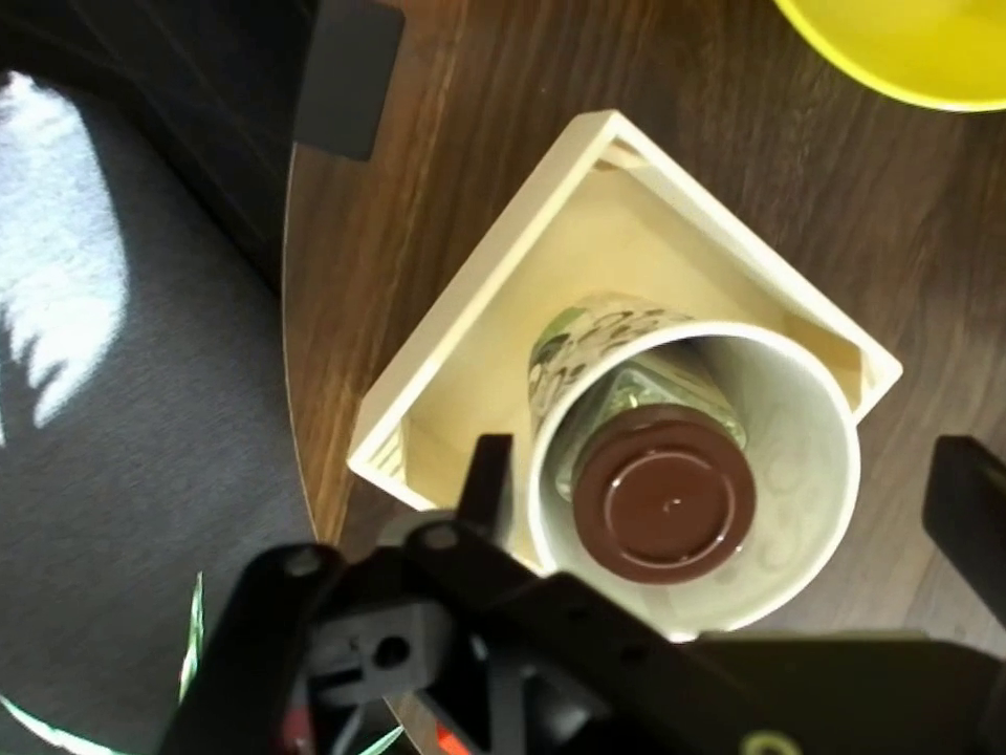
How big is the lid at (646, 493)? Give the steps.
Real size: about 4.3 cm
Edges: (573, 493), (753, 493)
Size in pixels = 753 - 573 = 180 px
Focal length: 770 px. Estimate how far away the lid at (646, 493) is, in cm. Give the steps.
Distance from the camera = focal length * real size / size in pixels = 770 * 4.3 / 180 = 18.4 cm
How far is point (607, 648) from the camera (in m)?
0.09
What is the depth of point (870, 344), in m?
0.26
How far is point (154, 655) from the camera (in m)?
0.97
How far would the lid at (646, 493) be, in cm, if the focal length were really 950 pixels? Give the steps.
Distance from the camera = focal length * real size / size in pixels = 950 * 4.3 / 180 = 22.7 cm
